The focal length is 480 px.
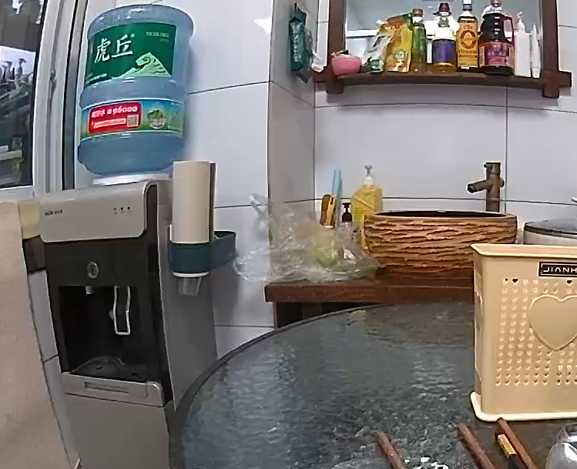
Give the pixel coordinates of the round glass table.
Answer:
(276, 401)

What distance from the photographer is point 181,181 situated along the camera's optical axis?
37.76 inches

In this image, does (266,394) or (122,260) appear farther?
(122,260)

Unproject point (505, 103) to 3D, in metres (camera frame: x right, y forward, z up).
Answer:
(0.638, 1.321, 0.433)

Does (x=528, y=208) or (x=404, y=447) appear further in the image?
(x=528, y=208)

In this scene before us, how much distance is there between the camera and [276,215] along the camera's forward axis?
115.6 cm

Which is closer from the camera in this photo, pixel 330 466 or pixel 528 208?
pixel 330 466

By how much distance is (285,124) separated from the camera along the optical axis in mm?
1249

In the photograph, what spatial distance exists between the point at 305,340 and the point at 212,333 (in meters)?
0.591

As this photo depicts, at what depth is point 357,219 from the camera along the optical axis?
4.561 feet

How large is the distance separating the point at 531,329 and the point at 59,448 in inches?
43.91

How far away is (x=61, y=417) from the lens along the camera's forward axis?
1.037 meters

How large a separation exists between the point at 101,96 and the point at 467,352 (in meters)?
0.904

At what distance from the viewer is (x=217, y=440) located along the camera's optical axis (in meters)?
0.396

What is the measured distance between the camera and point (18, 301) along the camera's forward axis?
955 millimetres

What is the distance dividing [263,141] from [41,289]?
633 mm

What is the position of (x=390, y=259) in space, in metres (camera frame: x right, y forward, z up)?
(0.238, 1.094, -0.059)

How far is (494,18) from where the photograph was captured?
1.209 m
